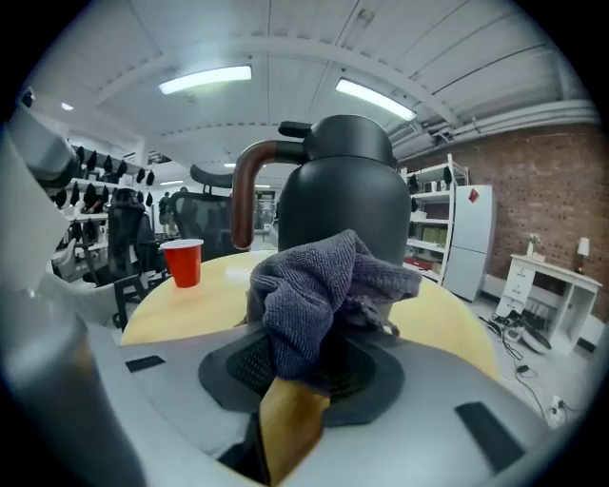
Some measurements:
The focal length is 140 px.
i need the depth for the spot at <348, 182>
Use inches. The depth is 3.4 in.
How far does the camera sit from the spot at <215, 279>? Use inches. The camera is 10.4 in from the spot at <215, 279>.
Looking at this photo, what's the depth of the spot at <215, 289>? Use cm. It's roughly 22.5 cm from the lens.
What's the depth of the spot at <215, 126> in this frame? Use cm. Estimated at 223.9 cm.
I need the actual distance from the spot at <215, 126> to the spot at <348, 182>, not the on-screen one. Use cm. Somewhere around 388.1 cm.
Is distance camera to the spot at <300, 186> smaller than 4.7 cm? No.
